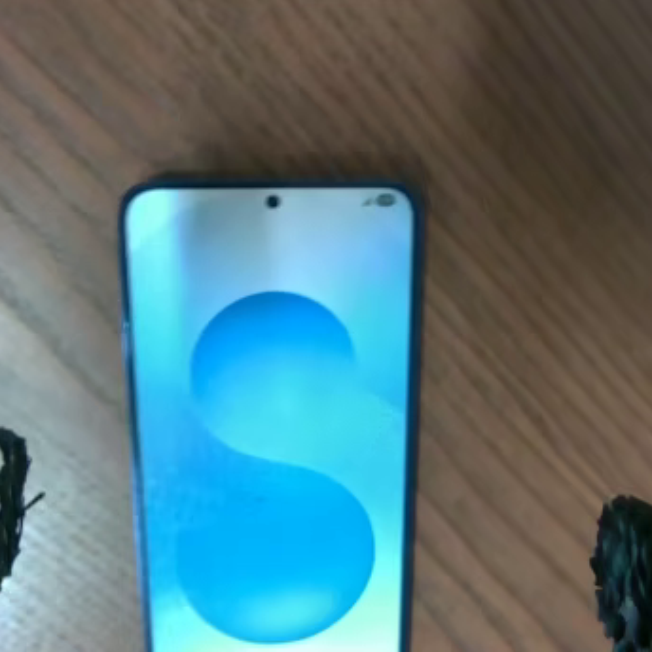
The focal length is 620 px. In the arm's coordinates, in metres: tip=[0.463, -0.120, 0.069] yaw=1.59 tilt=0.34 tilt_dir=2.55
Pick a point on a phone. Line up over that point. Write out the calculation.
Phone: pixel (271, 281)
Spot straight below the gripper: (249, 394)
Offset right in the picture ≈ 0.006 m
Offset up in the picture ≈ 0.029 m
Picture right, in the arm's axes = (cos(yaw), sin(yaw)) = (cos(1.59), sin(1.59)) = (-0.019, 1.000)
Picture up, in the arm's axes = (-sin(yaw), cos(yaw)) = (-1.000, -0.019)
Move = offset right × picture right + offset up × picture up = 0.006 × (-0.019, 1.000) + 0.029 × (-1.000, -0.019) = (-0.029, 0.005) m
Target = tip + move = (0.463, -0.120) + (-0.029, 0.005) = (0.434, -0.115) m
Length of the move = √((-0.029)² + 0.005²) = 0.029 m
Lined up before moving (within 0.02 m)? 0.029 ≥ 0.02, so no
